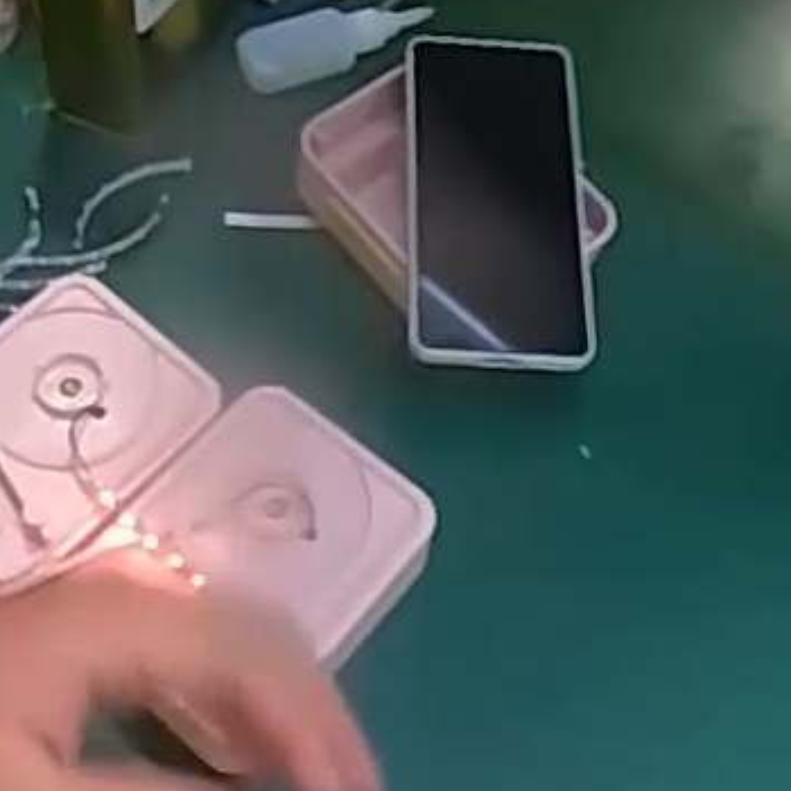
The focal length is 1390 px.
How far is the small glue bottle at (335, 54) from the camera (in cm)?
73.6
